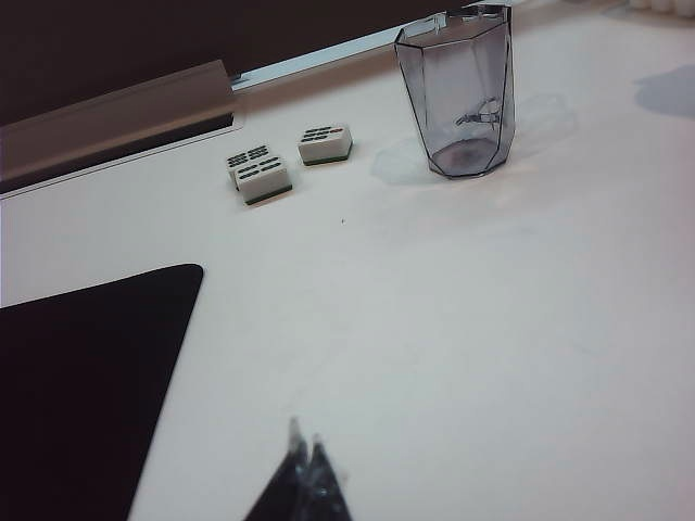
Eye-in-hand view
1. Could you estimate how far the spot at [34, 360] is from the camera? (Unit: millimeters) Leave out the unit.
330
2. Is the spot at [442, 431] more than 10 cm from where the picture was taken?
yes
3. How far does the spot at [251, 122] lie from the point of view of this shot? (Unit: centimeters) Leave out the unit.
60
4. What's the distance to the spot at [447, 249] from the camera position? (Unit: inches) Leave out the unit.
13
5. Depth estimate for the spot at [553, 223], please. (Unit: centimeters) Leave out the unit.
31
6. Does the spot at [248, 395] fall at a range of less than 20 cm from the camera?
no
